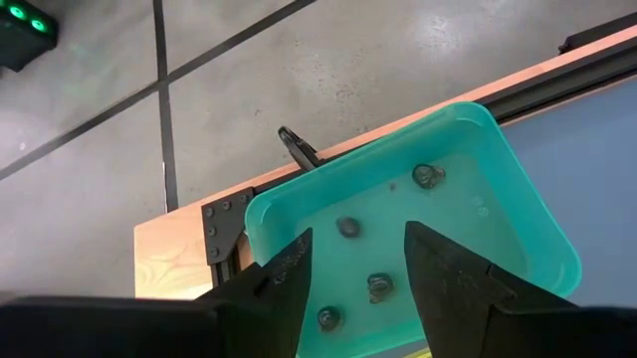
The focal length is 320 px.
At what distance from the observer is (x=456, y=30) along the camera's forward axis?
1159mm

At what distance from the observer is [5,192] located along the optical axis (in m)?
2.02

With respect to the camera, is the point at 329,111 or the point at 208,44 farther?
the point at 208,44

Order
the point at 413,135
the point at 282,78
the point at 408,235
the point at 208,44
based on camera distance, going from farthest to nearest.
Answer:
the point at 208,44
the point at 282,78
the point at 413,135
the point at 408,235

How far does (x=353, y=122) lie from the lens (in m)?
1.21

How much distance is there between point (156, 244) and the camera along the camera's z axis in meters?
0.35

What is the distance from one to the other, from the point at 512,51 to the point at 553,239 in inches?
44.75

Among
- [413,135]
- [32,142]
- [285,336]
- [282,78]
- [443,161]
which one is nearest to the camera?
[285,336]

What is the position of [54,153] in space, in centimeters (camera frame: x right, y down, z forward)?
(-160.6, -17.4, 191.3)

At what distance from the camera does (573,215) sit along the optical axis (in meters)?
0.22

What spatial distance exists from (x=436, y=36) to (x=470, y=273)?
1.30 m

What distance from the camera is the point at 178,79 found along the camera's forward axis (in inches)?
64.48

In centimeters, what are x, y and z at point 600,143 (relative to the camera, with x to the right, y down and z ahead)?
(19.7, -2.7, 22.4)

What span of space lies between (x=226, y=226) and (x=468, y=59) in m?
1.12

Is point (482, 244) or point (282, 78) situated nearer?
point (482, 244)

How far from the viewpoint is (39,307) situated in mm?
34

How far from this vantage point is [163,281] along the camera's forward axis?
1.108 feet

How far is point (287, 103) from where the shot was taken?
1344 millimetres

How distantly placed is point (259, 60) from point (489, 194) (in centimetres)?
140.7

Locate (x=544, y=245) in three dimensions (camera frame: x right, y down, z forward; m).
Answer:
(0.133, 0.038, 0.190)

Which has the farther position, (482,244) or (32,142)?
(32,142)

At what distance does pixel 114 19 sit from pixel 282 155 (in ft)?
5.45

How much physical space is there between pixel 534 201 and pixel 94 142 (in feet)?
7.01
